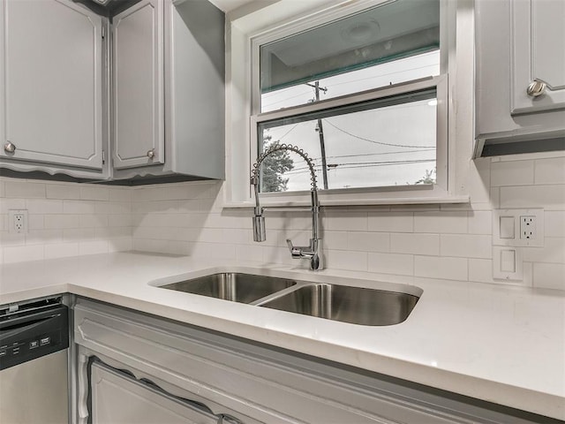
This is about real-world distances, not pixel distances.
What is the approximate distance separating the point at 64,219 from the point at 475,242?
78.8 inches

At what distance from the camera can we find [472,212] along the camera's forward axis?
107 cm

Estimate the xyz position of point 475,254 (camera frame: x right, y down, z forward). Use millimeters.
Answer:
(663, 147, 1070)

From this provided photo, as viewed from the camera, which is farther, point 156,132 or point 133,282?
point 156,132

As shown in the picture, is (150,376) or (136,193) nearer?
(150,376)

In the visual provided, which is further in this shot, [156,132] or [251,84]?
[251,84]

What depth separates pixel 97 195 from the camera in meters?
1.91

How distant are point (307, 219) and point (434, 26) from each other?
973 mm

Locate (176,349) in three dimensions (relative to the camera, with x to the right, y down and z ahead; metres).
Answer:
(-0.31, 0.39, 0.90)

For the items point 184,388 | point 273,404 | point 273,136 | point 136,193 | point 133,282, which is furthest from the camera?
point 136,193

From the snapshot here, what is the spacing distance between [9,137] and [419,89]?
5.60 ft

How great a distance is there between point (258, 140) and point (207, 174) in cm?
35

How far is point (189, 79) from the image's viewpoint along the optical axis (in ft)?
4.90

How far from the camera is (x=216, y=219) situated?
5.54 feet

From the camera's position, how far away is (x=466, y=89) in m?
1.11

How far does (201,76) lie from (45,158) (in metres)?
0.81

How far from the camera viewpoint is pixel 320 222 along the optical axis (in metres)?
1.37

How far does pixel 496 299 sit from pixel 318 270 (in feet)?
2.04

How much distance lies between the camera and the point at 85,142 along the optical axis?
60.6 inches

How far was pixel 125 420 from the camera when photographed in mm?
1048

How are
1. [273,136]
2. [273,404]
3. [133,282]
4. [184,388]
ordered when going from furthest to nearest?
[273,136]
[133,282]
[184,388]
[273,404]

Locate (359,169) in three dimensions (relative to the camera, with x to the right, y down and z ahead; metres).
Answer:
(0.36, -0.20, 1.43)

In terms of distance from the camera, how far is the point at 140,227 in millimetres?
2047
